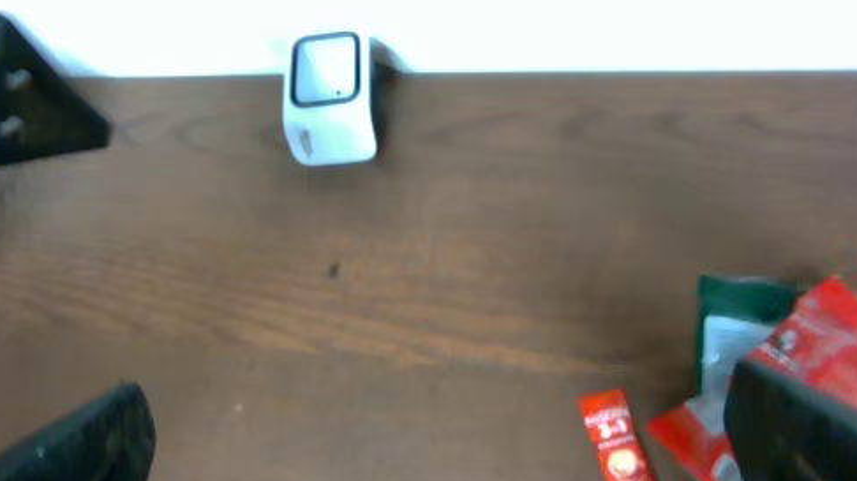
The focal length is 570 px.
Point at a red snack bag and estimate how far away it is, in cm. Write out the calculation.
Location: (623, 478)
Endpoints: (603, 471), (646, 455)
Size in the image = √((646 − 603)² + (471 − 455)²) = 46 px
Actual size ≈ 3.0 cm
Distance = focal length × actual size ÷ size in the image = 570 × 3.0 ÷ 46 = 37.2 cm
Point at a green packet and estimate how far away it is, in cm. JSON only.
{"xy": [743, 302], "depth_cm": 43.6}
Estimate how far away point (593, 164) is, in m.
0.55
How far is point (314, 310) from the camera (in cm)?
49.3
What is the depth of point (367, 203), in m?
0.56
